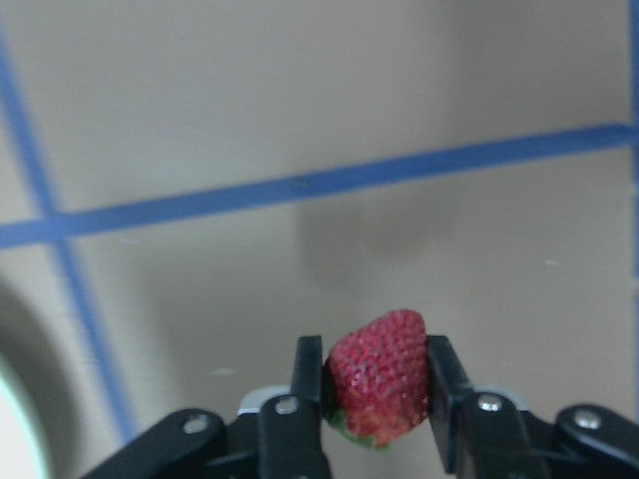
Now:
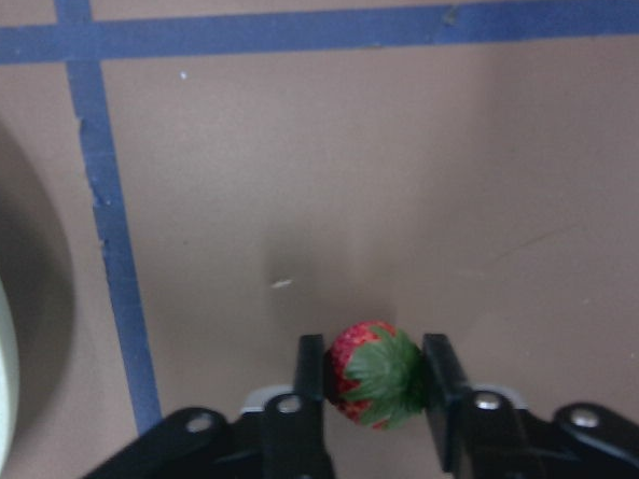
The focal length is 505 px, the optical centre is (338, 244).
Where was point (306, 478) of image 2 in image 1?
on the gripper
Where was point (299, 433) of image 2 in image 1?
on the gripper
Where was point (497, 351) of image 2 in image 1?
hidden
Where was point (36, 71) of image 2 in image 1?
out of view
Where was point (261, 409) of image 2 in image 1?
on the gripper
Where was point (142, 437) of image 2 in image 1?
on the gripper
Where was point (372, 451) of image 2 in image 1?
out of view
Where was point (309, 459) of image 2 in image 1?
on the gripper
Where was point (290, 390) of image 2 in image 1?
on the gripper
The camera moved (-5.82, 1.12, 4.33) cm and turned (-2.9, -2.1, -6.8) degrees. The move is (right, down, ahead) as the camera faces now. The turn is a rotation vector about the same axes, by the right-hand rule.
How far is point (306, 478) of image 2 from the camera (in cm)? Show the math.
Match in image 1: it moves with the camera, so can't triangulate
Depth by eye ≈ 8.1 cm
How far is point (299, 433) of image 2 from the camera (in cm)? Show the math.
Match in image 1: it moves with the camera, so can't triangulate
Depth by eye ≈ 9.9 cm
